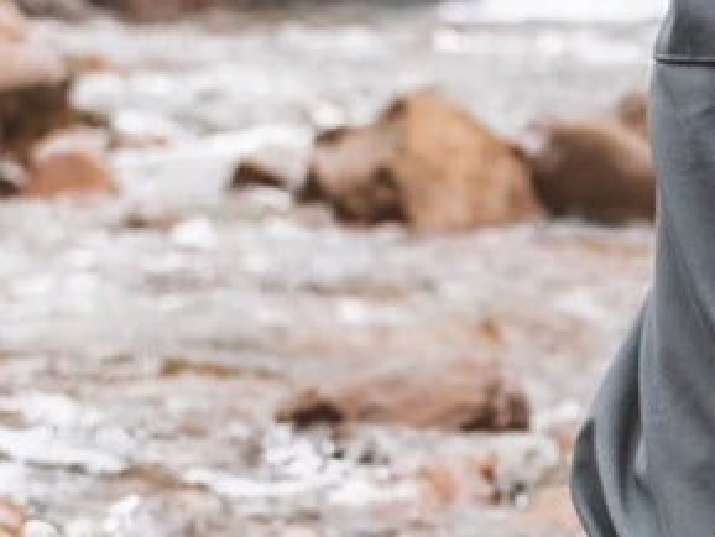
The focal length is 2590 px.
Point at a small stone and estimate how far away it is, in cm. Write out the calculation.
Pixel: (419, 397)
Endpoints: (278, 412), (525, 394)
Span in the image = √((525 − 278)² + (412 − 394)²) = 248 px
Physical span ≈ 21.7 cm
Distance from the camera = focal length × physical span ÷ span in the image = 2590 × 21.7 ÷ 248 = 226.6 cm
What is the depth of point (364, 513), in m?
1.931
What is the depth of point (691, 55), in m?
0.979
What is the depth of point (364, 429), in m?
2.211
